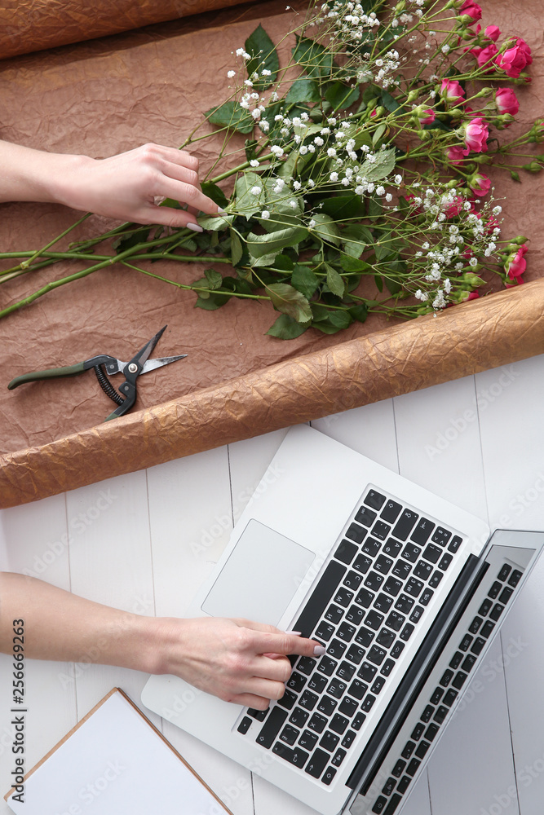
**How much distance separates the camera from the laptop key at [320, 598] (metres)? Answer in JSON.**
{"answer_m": 0.712}

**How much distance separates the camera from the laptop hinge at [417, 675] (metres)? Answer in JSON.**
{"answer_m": 0.664}

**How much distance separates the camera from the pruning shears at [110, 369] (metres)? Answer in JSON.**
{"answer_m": 0.754}

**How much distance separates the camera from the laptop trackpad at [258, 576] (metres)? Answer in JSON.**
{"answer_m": 0.726}

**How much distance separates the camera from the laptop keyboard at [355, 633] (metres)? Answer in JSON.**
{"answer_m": 0.705}

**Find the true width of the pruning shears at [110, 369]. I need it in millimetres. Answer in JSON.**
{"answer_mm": 66}

